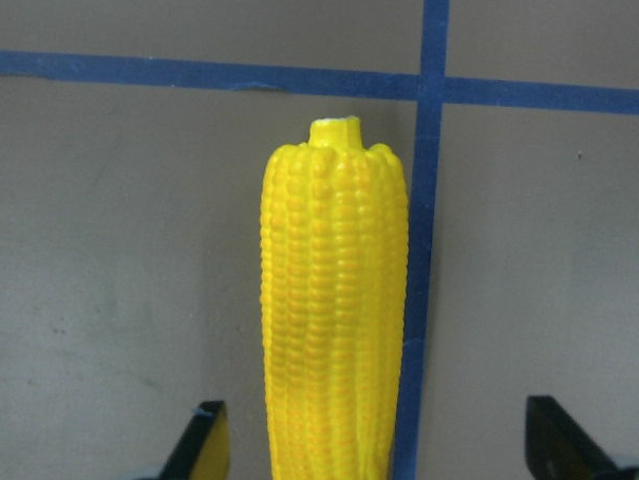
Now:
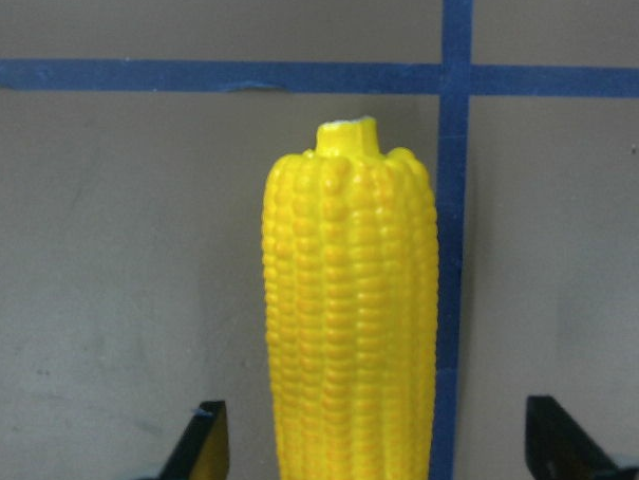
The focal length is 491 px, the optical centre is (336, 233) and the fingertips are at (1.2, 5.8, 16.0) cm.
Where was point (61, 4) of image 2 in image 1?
[95, 8]
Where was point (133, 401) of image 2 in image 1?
[139, 359]
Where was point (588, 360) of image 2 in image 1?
[538, 336]
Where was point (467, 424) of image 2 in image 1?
[431, 389]
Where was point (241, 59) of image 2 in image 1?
[249, 63]
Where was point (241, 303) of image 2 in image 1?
[238, 275]
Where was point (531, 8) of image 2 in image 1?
[497, 32]
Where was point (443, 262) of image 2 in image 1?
[413, 242]
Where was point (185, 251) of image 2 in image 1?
[192, 226]
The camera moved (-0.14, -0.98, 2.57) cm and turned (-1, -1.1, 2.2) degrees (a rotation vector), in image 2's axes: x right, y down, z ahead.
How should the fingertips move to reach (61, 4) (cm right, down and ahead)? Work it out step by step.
Same point in image 1: (95, 8)
Lens distortion: small
With the camera's turn undone = (95, 8) rotated by (1, 1.1, -2.2) degrees = (96, 9)
Disparity in x = 96 − 61 = 35 px
Pixels from centre = 96 − 336 = -240 px
Depth = (focal length × move right − pixels from centre × move ahead) / disparity = (491 × (-0.14) − (-240) × 2.57) / 35 = (-68.74 − (-616.8)) / 35 = 548.06 / 35 = 15.7 cm
Right of the camera = (x − centre x) × depth / focal length = (61 − 336) × 15.7 / 491 = -8.8 cm
Down from the camera = (y − centre y) × depth / focal length = (4 − 233) × 15.7 / 491 = -7.3 cm
From the fingertips = (right, down, depth) − fingertips = (-8.8, -7.3, 15.7) − (1.2, 5.8, 16.0) = (-10.0, -13.1, -0.3) cm
Would the fingertips close on that exact spot? no
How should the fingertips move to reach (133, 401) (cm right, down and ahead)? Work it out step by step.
Same point in image 1: (139, 359)
Lens distortion: small
With the camera's turn undone = (139, 359) rotated by (1, 1.1, -2.2) degrees = (155, 356)
Disparity in y = 356 − 401 = -45 px
Pixels from centre = 356 − 233 = 123 px
Depth = (focal length × move down − pixels from centre × move ahead) / disparity = (491 × (-0.98) − 123 × 2.57) / (-45) = (-481.18 − 316.11) / (-45) = -797.29 / (-45) = 17.7 cm
Right of the camera = (x − centre x) × depth / focal length = (133 − 336) × 17.7 / 491 = -7.3 cm
Down from the camera = (y − centre y) × depth / focal length = (401 − 233) × 17.7 / 491 = 6.1 cm
From the fingertips = (right, down, depth) − fingertips = (-7.3, 6.1, 17.7) − (1.2, 5.8, 16.0) = (-8.5, 0.3, 1.7) cm
Would the fingertips close on that exact spot? no
